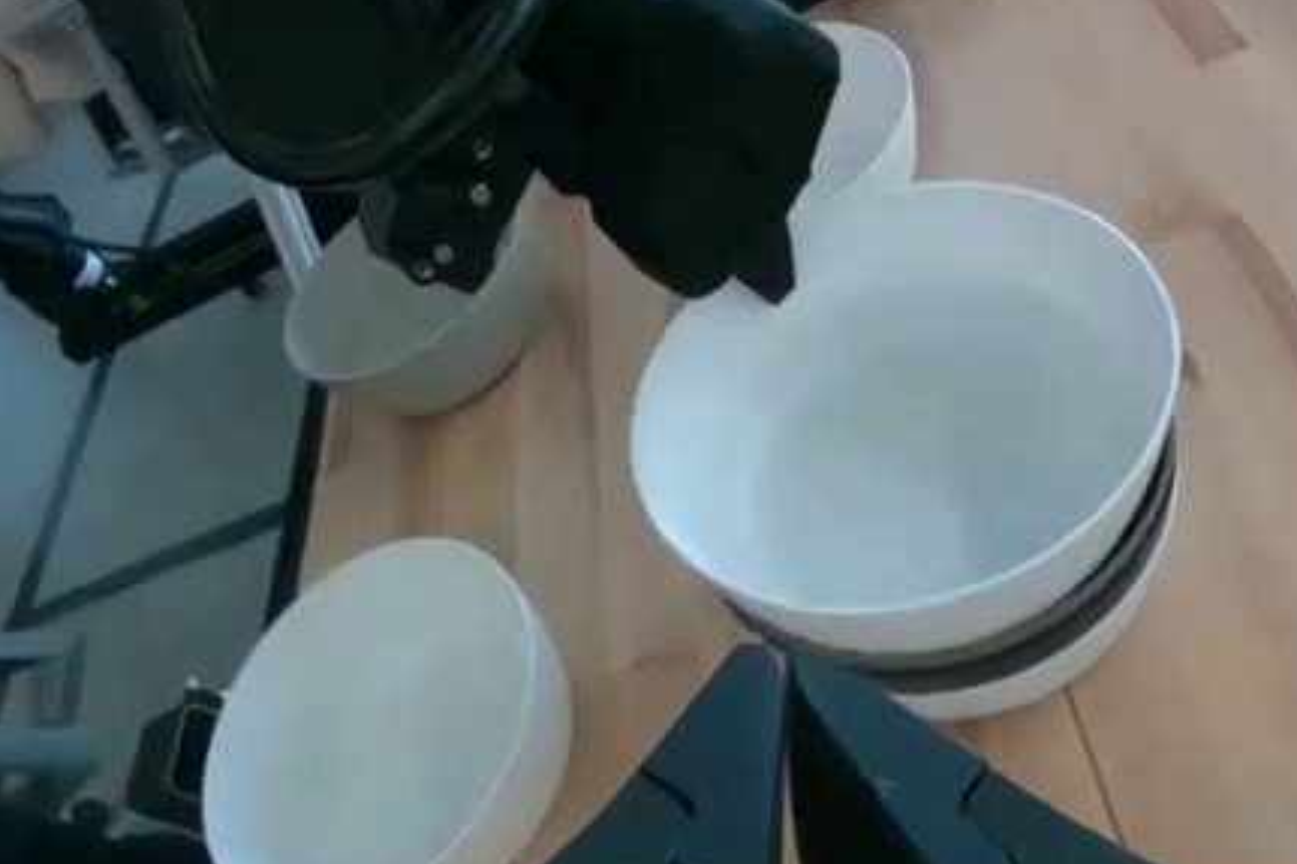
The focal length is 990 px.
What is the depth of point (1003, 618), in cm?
25.2
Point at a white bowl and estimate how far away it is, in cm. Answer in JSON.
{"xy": [937, 404], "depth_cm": 32.5}
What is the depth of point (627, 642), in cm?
42.5
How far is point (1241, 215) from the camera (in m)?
0.41
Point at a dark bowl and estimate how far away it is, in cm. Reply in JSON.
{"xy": [1096, 594], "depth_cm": 26.6}
